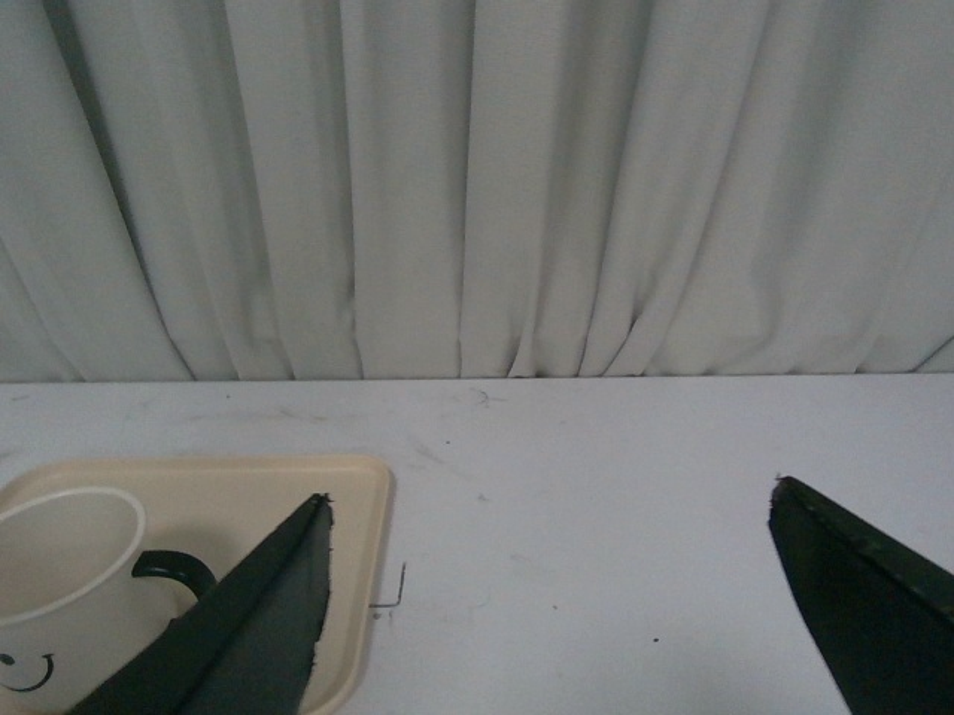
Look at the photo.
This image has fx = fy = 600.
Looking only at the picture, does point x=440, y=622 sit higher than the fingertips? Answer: Nope.
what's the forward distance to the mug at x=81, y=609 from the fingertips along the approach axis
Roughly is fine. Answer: Looks like 11 centimetres.
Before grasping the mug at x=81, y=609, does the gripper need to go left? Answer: yep
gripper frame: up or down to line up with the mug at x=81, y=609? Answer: You'd move down.
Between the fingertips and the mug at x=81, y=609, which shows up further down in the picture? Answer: The mug at x=81, y=609 is further down in the picture.
